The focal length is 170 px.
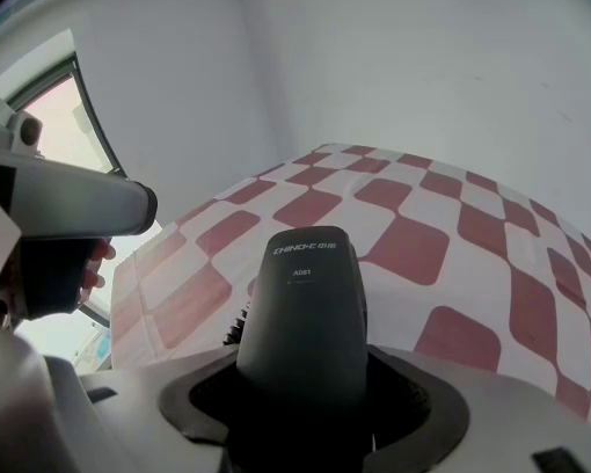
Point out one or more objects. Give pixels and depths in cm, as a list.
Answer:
- black telephone handset (304, 297): 8.0 cm

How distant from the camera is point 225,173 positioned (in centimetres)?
119.4

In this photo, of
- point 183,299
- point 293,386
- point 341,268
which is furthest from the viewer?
point 183,299

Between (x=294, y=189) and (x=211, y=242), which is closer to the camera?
(x=211, y=242)

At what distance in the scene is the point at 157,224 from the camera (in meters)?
1.153

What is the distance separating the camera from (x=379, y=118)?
755 mm

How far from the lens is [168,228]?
28.8 cm

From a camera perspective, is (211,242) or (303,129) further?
(303,129)

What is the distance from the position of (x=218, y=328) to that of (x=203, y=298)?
40mm

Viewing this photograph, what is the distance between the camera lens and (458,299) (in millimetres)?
98

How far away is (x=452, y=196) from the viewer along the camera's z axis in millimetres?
197

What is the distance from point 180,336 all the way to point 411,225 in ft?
0.839

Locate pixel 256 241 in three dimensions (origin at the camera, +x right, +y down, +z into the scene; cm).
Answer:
(-4.5, 0.6, 19.9)

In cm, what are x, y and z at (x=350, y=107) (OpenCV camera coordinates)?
(28.3, -70.8, 82.2)

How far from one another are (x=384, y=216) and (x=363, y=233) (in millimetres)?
41

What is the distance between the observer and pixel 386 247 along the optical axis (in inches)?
6.03

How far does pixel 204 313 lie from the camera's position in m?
0.139

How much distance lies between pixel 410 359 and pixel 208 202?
37.4cm
